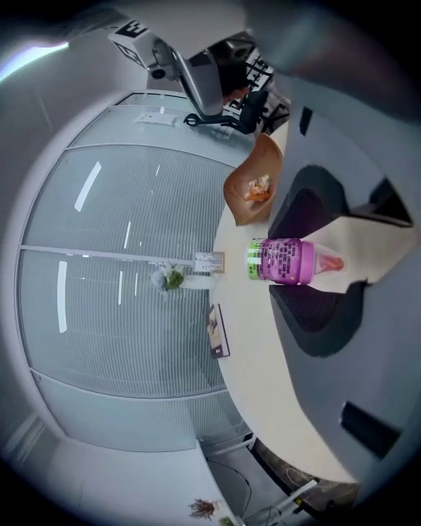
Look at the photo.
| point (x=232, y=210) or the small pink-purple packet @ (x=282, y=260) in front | the small pink-purple packet @ (x=282, y=260) |
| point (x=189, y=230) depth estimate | 89.3 cm |
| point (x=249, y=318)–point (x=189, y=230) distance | 73.0 cm |
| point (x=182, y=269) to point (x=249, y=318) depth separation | 21.2 cm |
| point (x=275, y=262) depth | 8.8 cm |
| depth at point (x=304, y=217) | 6.7 cm |
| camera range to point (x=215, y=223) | 97.0 cm |
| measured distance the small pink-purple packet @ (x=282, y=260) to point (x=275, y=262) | 0.6 cm |
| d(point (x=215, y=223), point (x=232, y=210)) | 59.9 cm |
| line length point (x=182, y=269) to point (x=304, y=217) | 54.5 cm |
